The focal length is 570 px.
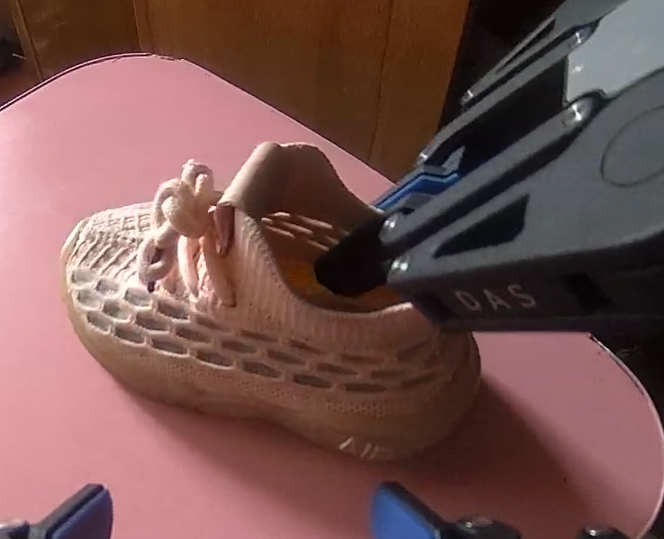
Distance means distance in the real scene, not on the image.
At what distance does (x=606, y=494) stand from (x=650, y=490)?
22 mm

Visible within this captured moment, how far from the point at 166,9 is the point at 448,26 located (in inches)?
8.02

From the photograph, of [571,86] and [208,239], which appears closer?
[571,86]

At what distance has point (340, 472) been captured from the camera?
18.0cm

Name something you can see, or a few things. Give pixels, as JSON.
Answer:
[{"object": "pink mesh shoe", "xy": [268, 342]}]

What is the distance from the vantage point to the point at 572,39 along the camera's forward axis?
0.128 meters

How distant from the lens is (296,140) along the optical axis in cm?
28.2

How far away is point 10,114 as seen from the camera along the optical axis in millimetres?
291

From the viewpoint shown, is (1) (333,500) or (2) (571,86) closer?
(2) (571,86)

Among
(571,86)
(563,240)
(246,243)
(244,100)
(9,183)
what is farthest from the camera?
(244,100)

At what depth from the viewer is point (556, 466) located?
18.8 cm

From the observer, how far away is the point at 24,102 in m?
0.298

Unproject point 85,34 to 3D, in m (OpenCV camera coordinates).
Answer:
(-0.235, -0.248, 0.495)

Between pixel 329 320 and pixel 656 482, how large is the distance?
6.12 inches

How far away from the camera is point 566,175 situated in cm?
8.8

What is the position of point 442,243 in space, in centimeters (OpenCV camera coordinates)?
(2.2, -0.6, 11.2)

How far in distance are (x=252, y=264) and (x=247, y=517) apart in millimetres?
85

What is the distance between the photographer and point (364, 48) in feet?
0.973
